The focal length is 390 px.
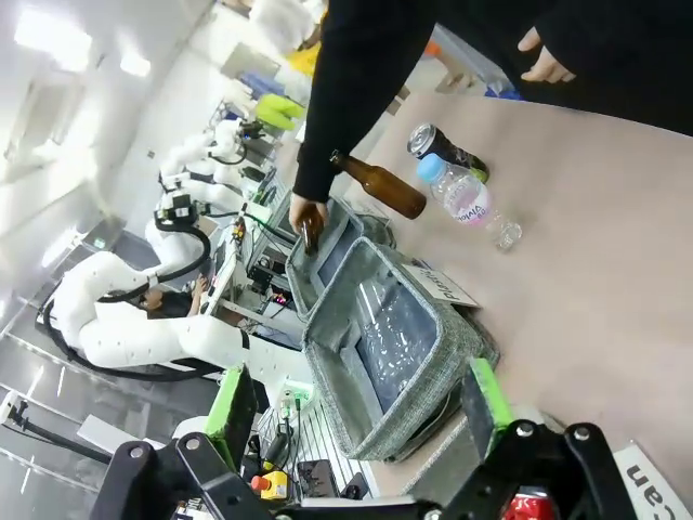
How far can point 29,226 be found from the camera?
2.636 meters

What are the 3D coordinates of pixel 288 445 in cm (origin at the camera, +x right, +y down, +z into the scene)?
(-16.5, 50.0, 101.9)

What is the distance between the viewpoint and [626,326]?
31.0 centimetres

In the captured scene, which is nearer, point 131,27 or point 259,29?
point 259,29

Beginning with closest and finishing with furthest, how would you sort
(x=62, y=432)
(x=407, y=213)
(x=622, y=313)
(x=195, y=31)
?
(x=622, y=313), (x=407, y=213), (x=62, y=432), (x=195, y=31)

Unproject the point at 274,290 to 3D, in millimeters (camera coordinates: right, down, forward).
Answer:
(-423, 134, 2254)

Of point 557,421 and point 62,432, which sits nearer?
point 557,421

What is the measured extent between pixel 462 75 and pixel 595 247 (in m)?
2.851

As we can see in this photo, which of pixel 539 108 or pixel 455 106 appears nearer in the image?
pixel 539 108

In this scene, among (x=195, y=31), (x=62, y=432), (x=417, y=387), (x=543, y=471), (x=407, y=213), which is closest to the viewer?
(x=543, y=471)

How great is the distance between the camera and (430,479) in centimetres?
35.1

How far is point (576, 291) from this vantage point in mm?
378

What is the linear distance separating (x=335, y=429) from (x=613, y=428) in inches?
13.75

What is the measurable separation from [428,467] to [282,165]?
244.2 centimetres

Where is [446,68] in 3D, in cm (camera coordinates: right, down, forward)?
(85.2, -170.5, 299.8)

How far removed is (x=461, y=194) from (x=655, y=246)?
227 millimetres

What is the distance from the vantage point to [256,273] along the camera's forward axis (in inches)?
88.79

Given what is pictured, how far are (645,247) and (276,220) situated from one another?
6.679 feet

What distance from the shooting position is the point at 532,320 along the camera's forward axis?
415mm

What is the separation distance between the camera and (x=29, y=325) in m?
2.903

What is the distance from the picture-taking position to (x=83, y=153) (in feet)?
10.563

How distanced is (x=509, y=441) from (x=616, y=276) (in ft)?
1.092

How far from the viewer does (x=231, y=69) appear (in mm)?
5241
